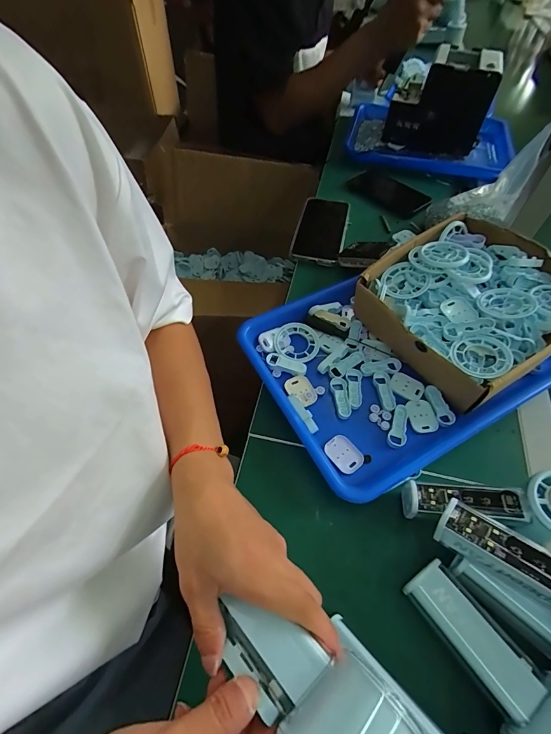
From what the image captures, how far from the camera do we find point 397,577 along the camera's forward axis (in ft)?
1.03

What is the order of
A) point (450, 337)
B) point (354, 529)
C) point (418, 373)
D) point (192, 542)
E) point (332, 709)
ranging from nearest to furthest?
point (332, 709), point (192, 542), point (354, 529), point (450, 337), point (418, 373)

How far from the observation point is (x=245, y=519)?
0.840 feet

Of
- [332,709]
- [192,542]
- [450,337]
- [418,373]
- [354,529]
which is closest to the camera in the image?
[332,709]

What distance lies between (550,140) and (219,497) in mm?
580

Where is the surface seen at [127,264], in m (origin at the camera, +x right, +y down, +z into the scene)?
(-0.095, -0.066, 0.231)

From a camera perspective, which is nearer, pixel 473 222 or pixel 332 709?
pixel 332 709

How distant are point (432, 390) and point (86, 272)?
36.8cm

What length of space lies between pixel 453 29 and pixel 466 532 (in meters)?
1.32

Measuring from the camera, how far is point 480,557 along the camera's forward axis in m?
0.27

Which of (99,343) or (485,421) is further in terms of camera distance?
(485,421)

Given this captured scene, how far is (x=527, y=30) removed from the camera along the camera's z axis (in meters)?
1.23

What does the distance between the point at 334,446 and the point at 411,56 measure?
1102mm

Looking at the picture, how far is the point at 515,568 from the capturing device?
0.26 metres

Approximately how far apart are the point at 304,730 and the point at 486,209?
629 mm

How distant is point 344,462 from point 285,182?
0.66 metres

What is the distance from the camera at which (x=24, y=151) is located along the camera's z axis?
157 mm

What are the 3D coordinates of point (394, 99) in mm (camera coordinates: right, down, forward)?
(240, -541, 725)

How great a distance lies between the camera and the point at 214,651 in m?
0.22

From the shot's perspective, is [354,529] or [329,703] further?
[354,529]

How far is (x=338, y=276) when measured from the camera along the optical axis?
54.8 centimetres

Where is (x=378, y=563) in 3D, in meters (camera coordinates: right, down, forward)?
(0.092, 0.177, 0.321)

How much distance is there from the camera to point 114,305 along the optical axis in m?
0.21
